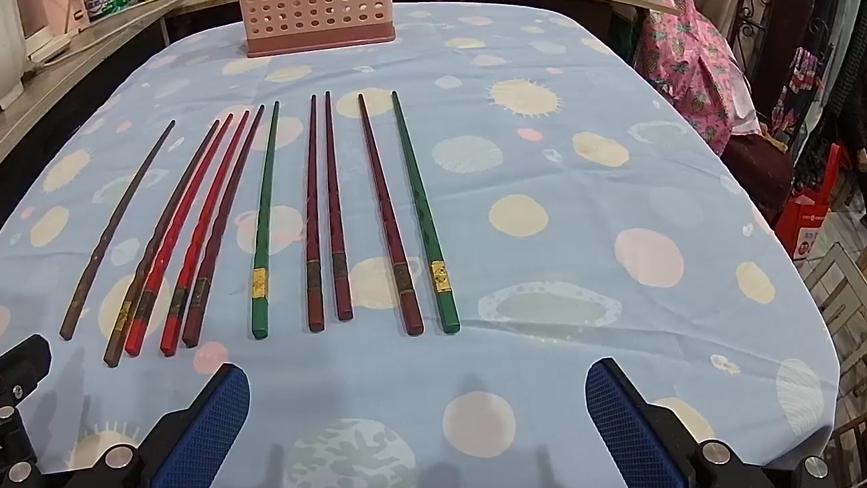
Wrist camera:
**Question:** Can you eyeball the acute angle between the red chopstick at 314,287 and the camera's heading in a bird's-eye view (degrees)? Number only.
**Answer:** 13

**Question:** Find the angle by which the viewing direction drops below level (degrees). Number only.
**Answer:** 47

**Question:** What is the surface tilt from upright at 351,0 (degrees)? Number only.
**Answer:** 0

